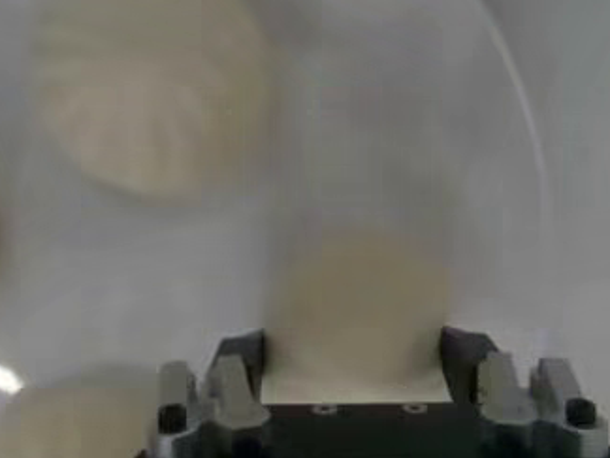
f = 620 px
(1) At what distance from the camera does the surface at (x=424, y=245) appear in millimeters?
Solution: 248
(2) Depth reading at the surface at (x=471, y=110) in millimeters?
Solution: 231
(3) How far is the surface at (x=375, y=142) from where the picture was taken in millimeters?
Solution: 236
(4) From the camera's point of view, which is nearer: the surface at (x=565, y=293) or the surface at (x=187, y=206)?
Solution: surface at (x=187, y=206)
(5) Give me the range from the camera to the surface at (x=8, y=421). Measure in millimeters.
Solution: 225
(6) For this image, determine the depth of the surface at (x=373, y=19). Measure in millimeters.
Solution: 220
